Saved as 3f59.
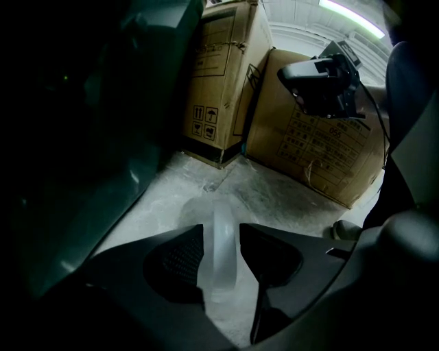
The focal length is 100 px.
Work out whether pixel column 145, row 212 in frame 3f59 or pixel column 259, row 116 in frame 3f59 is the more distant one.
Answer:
Pixel column 259, row 116 in frame 3f59
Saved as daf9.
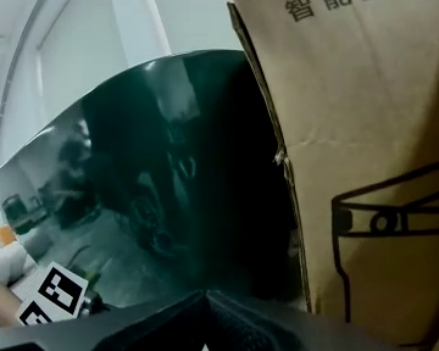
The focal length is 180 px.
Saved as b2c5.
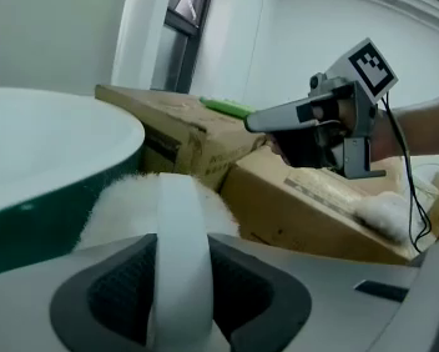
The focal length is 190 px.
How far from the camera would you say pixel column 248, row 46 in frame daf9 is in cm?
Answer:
Approx. 13.3 cm
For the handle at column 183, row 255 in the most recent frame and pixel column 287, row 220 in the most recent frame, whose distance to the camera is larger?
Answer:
Pixel column 287, row 220 in the most recent frame
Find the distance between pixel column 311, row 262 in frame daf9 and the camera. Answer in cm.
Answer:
Approx. 15.8 cm
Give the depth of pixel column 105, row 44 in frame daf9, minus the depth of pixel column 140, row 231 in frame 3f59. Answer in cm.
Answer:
95.2 cm
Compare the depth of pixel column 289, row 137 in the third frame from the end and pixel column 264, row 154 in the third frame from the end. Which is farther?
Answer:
Pixel column 264, row 154 in the third frame from the end
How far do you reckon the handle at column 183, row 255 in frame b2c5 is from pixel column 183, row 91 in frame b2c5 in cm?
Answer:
Approx. 181.4 cm
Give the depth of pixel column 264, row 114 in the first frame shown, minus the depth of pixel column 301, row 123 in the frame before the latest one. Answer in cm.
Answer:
20.8 cm
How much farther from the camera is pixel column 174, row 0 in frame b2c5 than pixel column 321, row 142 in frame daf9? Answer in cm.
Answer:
101.8 cm
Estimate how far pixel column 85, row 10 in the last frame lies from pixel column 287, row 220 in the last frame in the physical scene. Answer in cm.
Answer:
Approx. 110.0 cm
